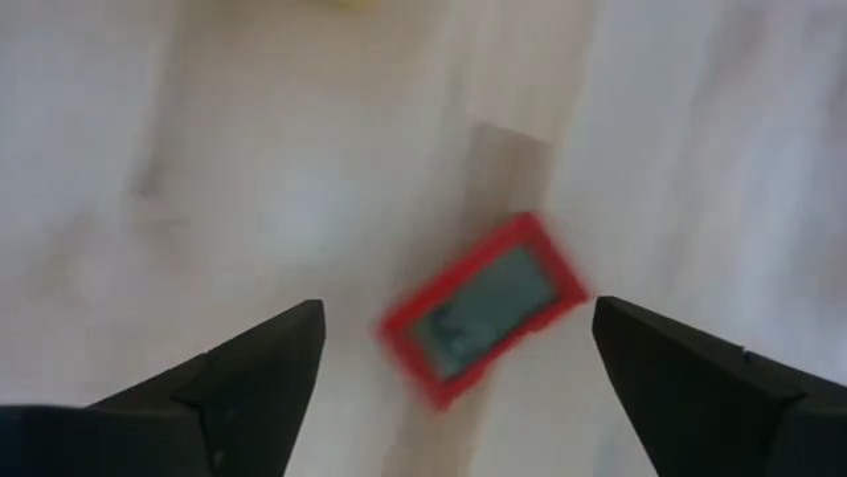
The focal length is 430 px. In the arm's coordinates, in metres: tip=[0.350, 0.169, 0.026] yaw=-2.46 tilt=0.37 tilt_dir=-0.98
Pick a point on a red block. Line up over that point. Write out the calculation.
Red block: at (483, 308)
Going straight down, the gripper lands at: (452, 300)
Error right in the image: about 0.010 m
Error up in the image: about -0.003 m
Image right, in the arm's axes = (cos(yaw), sin(yaw)) = (cos(-2.46), sin(-2.46)) = (-0.777, -0.630)
Image up, in the arm's axes = (-sin(yaw), cos(yaw)) = (0.630, -0.777)
Move = error right * image right + error up * image up = 0.010 * (-0.777, -0.630) + (-0.003) * (0.630, -0.777) = (-0.010, -0.004) m
New position = tip + move = (0.350, 0.169) + (-0.010, -0.004) = (0.340, 0.165) m
Length of the move = sqrt((-0.010)^2 + (-0.004)^2) = 0.011 m
Lined up before moving (within 0.02 m)? 0.011 < 0.02, so yes
